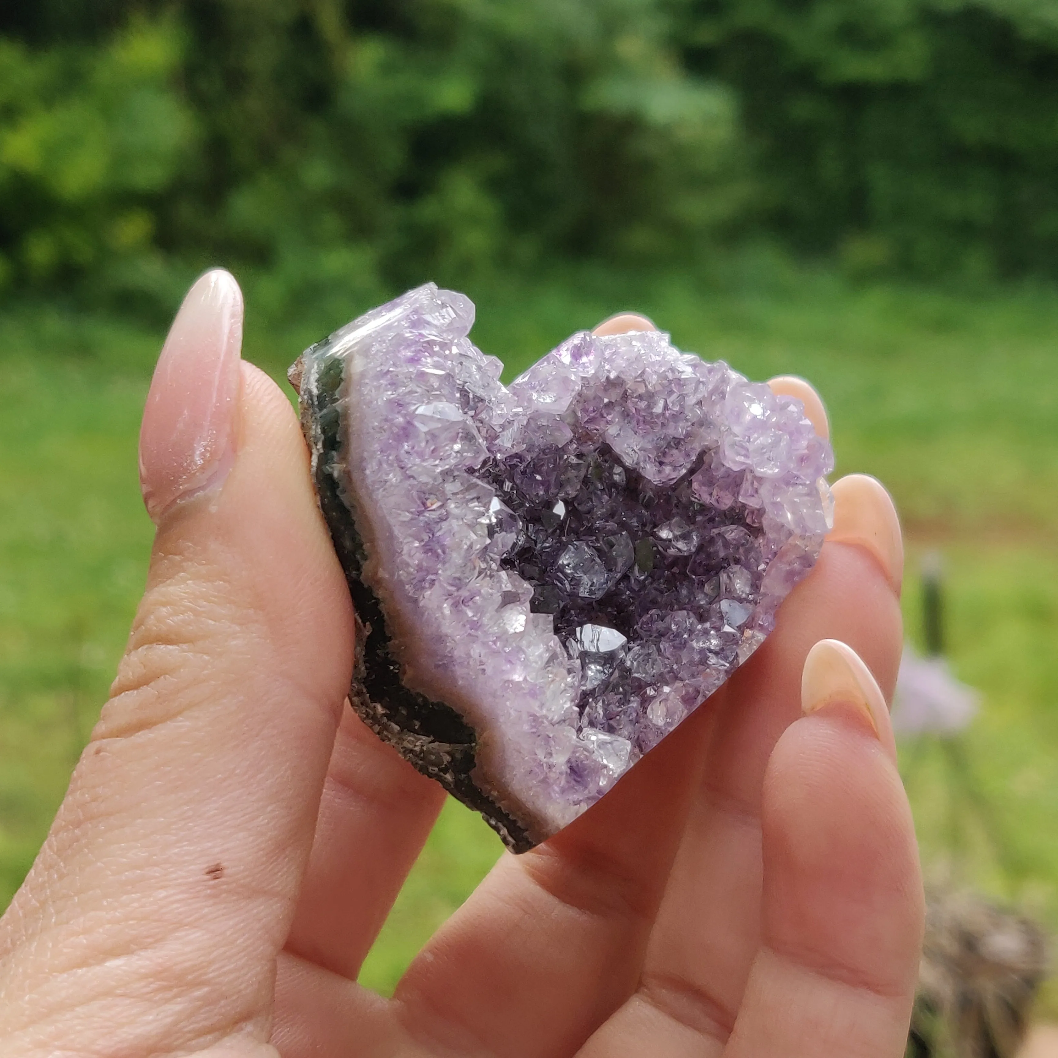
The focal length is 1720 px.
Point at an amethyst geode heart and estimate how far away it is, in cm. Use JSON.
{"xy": [549, 546], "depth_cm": 16.5}
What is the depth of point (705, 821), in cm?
17.0
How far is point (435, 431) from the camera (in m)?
0.149
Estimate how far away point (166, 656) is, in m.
0.139
